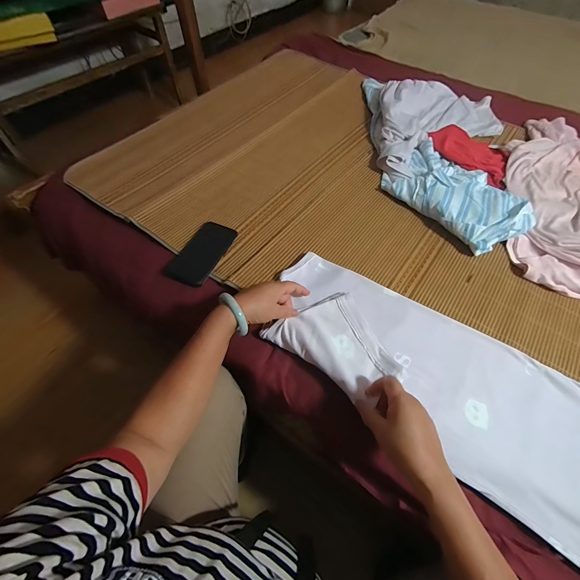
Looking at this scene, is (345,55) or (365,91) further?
(345,55)

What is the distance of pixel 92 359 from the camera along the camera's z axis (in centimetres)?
104.8

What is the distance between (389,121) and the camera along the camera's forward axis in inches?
33.55

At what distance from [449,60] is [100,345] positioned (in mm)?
1861

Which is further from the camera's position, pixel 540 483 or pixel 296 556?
pixel 540 483

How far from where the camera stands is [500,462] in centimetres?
43.6

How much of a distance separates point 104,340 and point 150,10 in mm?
1497

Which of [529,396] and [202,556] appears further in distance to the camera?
[529,396]

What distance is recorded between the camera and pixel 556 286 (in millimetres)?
611

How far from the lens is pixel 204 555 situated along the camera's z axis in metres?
0.283

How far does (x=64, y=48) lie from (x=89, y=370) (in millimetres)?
1355

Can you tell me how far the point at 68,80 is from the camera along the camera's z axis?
4.879 feet

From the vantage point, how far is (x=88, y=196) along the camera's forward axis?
27.97 inches

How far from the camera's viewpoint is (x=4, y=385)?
3.205ft

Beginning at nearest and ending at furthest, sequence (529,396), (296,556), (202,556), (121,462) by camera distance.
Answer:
(202,556) → (121,462) → (296,556) → (529,396)

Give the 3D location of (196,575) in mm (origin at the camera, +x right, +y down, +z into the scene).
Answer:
(-80, 245, 256)

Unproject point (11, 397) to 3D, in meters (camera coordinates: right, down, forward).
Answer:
(-0.901, 0.348, 0.967)

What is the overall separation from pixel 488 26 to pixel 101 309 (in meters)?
2.272

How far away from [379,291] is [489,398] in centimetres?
24.9

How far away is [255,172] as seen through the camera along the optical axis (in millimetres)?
794

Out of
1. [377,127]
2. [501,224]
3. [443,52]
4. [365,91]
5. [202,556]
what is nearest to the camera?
[202,556]

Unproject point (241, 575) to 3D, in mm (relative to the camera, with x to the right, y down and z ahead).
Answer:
(-46, 268, 280)

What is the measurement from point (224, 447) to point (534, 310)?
643mm
